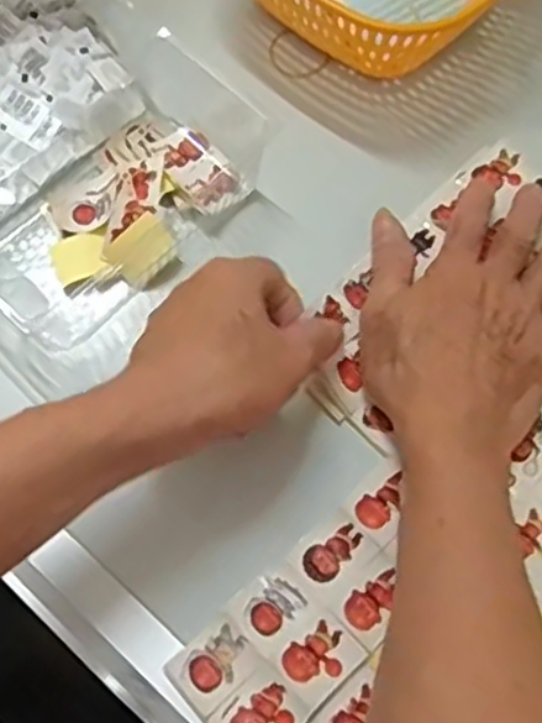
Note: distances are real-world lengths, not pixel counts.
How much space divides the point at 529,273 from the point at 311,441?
15.3 centimetres

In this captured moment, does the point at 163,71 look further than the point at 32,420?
Yes

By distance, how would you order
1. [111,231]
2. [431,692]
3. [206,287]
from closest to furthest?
1. [431,692]
2. [206,287]
3. [111,231]

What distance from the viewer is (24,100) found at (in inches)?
19.58

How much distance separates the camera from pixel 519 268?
1.521 ft

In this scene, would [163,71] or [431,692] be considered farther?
[163,71]

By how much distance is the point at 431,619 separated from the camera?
0.33 metres

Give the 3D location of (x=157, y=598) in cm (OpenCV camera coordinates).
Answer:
(-5.9, 12.1, 42.1)

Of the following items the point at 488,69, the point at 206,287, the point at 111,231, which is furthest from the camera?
the point at 488,69

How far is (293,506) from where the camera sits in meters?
0.44

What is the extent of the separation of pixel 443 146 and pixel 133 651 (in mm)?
354

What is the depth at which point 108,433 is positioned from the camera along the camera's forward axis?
0.32 metres

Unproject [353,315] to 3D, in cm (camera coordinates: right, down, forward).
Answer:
(4.6, -2.6, 46.1)

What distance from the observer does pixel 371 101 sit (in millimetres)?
538

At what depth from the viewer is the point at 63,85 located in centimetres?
50.3

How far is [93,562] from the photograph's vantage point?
434 mm

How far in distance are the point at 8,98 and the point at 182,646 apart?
13.52 inches

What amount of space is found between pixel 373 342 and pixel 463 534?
0.12 meters

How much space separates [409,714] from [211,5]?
1.539 feet

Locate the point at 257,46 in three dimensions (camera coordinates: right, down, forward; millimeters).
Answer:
(-10, -219, 552)

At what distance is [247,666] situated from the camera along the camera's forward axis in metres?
0.40

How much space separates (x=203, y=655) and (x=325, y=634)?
60 millimetres

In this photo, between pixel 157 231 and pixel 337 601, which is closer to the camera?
pixel 337 601
